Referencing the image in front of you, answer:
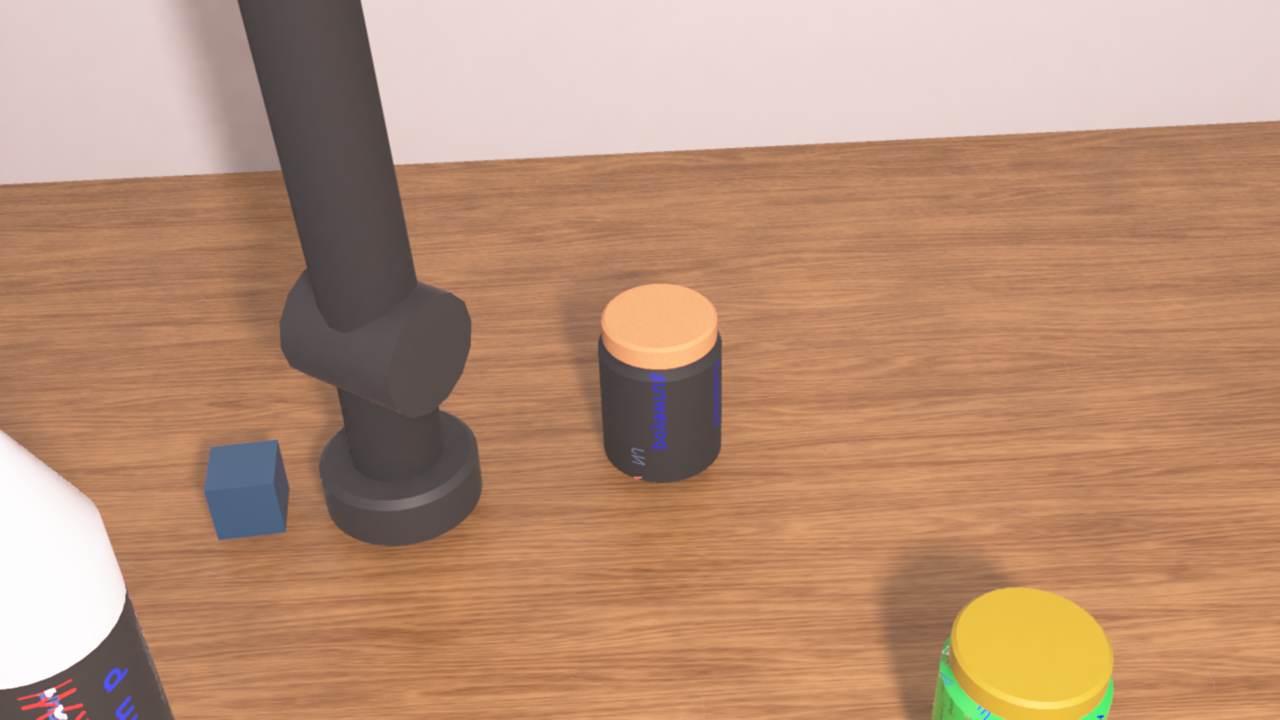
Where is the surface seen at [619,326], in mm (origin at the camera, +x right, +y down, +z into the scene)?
(-11, -19, 787)

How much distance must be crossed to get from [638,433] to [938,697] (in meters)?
0.248

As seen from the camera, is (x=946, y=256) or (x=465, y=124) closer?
(x=946, y=256)

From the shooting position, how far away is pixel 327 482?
2.604 feet

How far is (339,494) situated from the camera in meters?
0.786

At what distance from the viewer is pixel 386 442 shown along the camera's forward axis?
0.772m

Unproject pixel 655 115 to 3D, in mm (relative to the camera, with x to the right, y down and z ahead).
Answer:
(12, -194, 1124)

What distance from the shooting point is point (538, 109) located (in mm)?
1116

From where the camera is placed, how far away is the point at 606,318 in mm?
794

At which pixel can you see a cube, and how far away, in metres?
[247, 489], 0.787 metres

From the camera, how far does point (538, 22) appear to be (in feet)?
3.516

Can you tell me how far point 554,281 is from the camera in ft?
3.287

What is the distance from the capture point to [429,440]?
0.787 meters

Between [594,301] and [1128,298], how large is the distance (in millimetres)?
364

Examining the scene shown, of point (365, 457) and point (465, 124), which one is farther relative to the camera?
point (465, 124)

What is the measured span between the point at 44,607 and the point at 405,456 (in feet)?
0.907

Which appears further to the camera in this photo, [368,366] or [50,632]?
[368,366]

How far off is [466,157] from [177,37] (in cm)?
23.5
